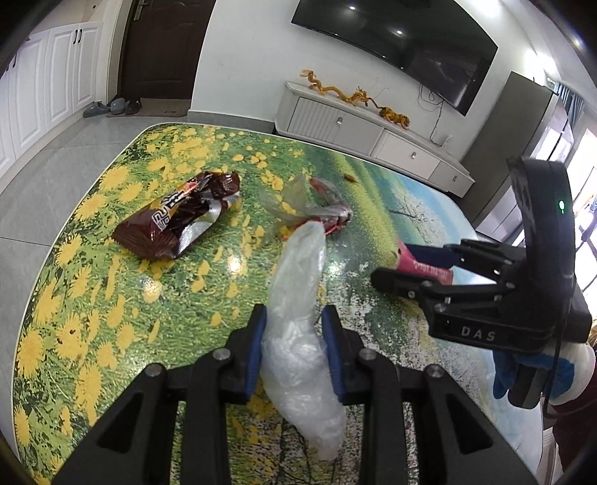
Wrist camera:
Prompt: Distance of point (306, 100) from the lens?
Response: Roughly 1.054 meters

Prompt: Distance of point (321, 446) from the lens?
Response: Roughly 0.075 meters

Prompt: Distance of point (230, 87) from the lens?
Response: Roughly 1.160 meters

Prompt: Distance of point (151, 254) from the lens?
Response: Roughly 0.118 meters

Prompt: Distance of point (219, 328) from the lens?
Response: Roughly 0.118 meters

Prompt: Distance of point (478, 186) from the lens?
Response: Roughly 1.576 meters

